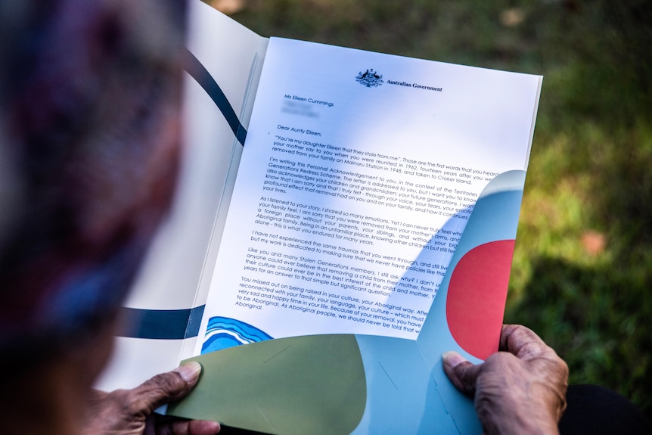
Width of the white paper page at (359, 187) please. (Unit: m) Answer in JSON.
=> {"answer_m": 0.186}
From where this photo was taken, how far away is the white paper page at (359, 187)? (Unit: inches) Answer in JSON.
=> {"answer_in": 22.3}
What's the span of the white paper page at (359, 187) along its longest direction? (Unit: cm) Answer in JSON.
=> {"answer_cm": 28.5}
